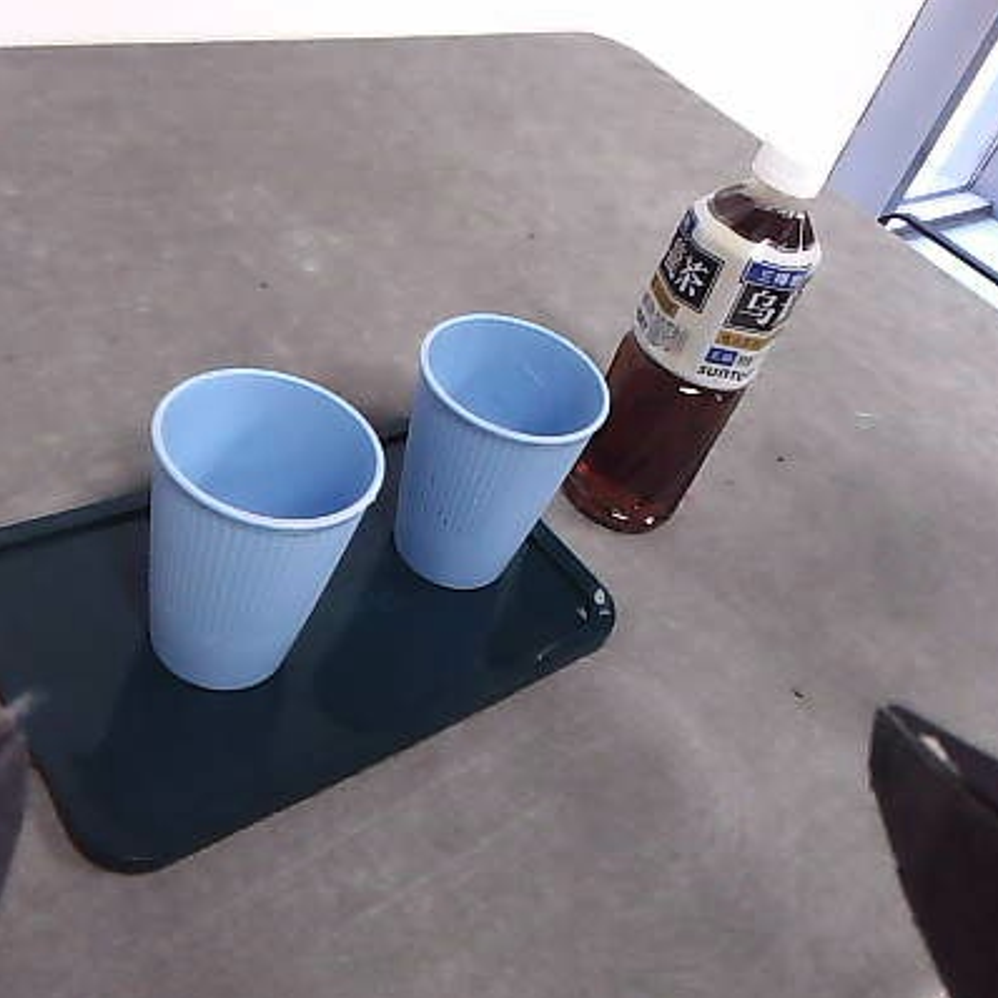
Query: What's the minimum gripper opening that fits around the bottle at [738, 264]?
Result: 2.5 inches wide.
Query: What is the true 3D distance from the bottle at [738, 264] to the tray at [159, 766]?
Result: It's about 12.4 inches.
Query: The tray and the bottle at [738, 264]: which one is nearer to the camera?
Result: I'd say the tray.
